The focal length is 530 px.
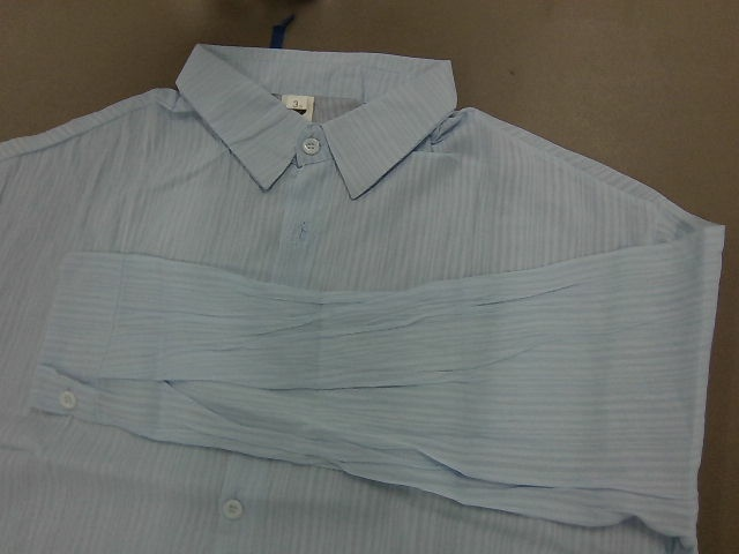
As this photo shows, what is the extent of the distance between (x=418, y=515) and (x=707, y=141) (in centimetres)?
32.2

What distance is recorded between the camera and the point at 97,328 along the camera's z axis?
1.237ft

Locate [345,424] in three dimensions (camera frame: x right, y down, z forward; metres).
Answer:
(-0.016, 0.096, 0.345)

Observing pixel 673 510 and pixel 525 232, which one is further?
pixel 525 232

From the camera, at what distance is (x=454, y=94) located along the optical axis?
0.39m

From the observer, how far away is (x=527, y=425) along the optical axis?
336mm

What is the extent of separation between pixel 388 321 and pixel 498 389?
8.4 cm

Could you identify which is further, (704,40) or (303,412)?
(704,40)

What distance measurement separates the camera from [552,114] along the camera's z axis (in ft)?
1.28

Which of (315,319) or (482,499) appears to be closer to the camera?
(482,499)

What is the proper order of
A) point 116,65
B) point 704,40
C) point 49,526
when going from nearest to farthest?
point 49,526 < point 704,40 < point 116,65

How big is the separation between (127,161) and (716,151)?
430 mm

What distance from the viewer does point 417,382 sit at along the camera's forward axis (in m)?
0.35

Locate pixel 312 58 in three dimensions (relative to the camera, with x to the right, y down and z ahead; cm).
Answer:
(-4.6, -17.0, 41.7)

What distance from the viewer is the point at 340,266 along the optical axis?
14.73 inches

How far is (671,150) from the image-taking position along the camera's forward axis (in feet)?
1.23

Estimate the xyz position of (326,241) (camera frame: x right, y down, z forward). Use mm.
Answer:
(-32, -24, 380)

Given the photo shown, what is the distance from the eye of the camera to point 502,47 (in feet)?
1.34

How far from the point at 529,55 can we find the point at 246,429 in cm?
33.9

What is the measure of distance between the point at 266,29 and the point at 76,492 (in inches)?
14.40

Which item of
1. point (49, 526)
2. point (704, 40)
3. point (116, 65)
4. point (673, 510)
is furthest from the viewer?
point (116, 65)

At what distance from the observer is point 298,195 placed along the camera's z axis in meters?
0.39

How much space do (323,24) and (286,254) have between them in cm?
19.2
